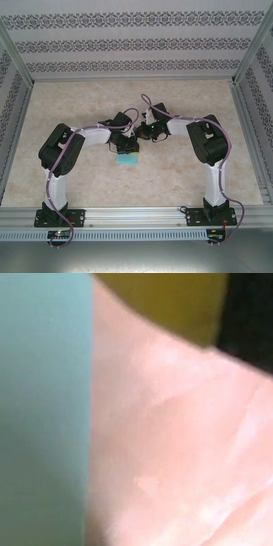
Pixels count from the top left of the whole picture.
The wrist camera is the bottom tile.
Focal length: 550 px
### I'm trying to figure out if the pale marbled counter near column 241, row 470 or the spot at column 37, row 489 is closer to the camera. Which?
the spot at column 37, row 489

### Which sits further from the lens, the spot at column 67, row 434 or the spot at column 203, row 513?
the spot at column 203, row 513

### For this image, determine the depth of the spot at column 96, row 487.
8.6 cm

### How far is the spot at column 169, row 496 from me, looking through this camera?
10.0 cm

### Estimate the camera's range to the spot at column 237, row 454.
11.0 cm

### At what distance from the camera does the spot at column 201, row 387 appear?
9.5 cm

